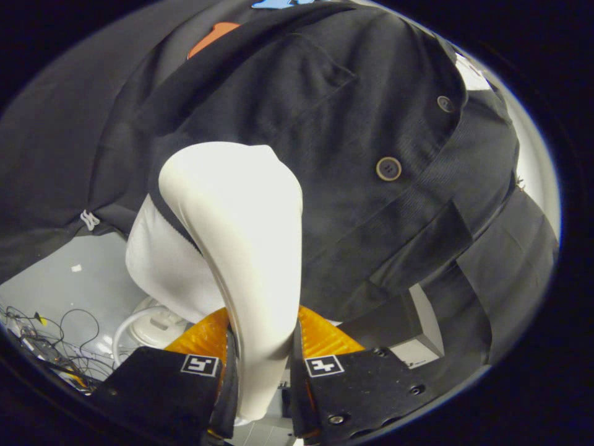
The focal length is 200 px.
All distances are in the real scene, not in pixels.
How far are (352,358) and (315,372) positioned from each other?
18mm

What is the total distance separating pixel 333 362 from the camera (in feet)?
0.20

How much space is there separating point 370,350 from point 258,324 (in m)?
0.06

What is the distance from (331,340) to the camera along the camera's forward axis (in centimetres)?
8.7

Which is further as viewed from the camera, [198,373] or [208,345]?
[208,345]

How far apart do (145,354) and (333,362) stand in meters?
0.08

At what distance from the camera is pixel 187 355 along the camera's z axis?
0.06 metres

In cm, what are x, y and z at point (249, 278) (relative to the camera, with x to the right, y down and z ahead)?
(-2.3, 3.2, 9.5)

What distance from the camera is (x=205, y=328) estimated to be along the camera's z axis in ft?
0.29

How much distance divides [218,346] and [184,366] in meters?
0.03

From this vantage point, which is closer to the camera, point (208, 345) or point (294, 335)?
point (208, 345)

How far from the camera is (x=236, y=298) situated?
0.308 ft

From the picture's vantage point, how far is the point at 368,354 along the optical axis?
6.5 cm

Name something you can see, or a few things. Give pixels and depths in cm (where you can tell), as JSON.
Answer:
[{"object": "white steamer handle", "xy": [256, 347], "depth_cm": 8.7}, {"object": "dark buttoned garment", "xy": [361, 124]}, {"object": "small white clip", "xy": [89, 219]}]

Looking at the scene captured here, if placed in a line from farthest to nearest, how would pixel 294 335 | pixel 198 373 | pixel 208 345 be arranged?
pixel 294 335, pixel 208 345, pixel 198 373

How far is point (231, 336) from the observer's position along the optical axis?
0.09 meters

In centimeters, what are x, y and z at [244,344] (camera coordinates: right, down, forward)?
(-2.6, 7.5, 8.8)

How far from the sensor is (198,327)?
0.09 meters
